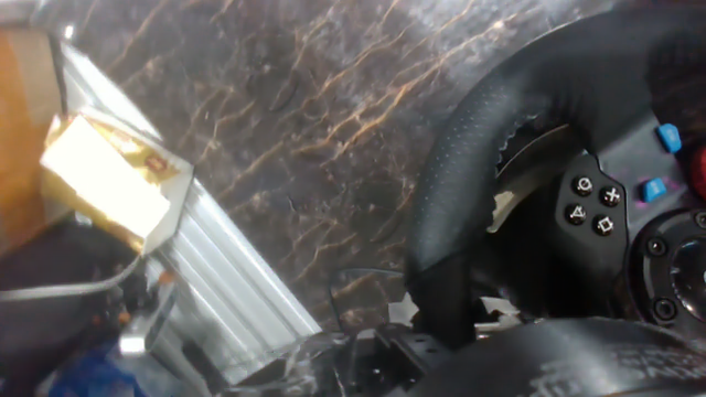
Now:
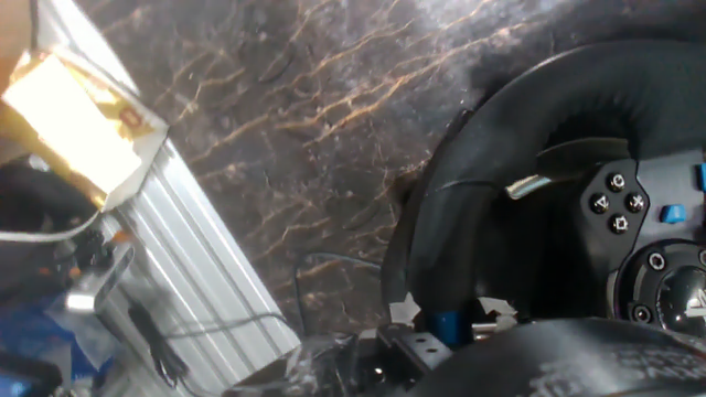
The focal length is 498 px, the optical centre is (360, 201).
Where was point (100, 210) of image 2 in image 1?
[141, 254]
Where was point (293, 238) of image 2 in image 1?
[325, 258]
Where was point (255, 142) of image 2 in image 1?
[275, 170]
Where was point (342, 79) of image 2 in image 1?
[347, 97]
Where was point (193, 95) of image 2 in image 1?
[212, 133]
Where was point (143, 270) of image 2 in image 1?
[190, 306]
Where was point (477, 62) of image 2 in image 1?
[476, 58]
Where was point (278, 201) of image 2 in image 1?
[304, 223]
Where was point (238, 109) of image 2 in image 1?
[255, 141]
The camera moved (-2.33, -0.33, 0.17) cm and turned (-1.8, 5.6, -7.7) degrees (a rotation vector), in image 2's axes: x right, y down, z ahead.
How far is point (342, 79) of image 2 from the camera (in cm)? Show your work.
Same point in image 1: (347, 97)
Lens distortion: small
With the camera's turn undone = (347, 97) rotated by (1.8, -5.6, 7.7) degrees = (313, 76)
Shift in x = 313 − 342 = -29 px
Pixels from centre = 313 − 360 = -47 px
Depth = (focal length × move right − pixels from centre × move ahead) ÷ shift = (498 × (-2.33) − (-47) × 0.17) ÷ (-29) = (-1160.34 − (-7.99)) ÷ (-29) = -1152.35 ÷ (-29) = 39.7 cm
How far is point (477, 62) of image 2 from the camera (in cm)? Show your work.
Same point in image 1: (476, 58)
Lens distortion: small
With the camera's turn undone = (476, 58) rotated by (1.8, -5.6, 7.7) degrees = (445, 57)
Shift in x = 445 − 477 = -32 px
Pixels from centre = 445 − 360 = 85 px
Depth = (focal length × move right − pixels from centre × move ahead) ÷ shift = (498 × (-2.33) − 85 × 0.17) ÷ (-32) = (-1160.34 − 14.45) ÷ (-32) = -1174.79 ÷ (-32) = 36.7 cm
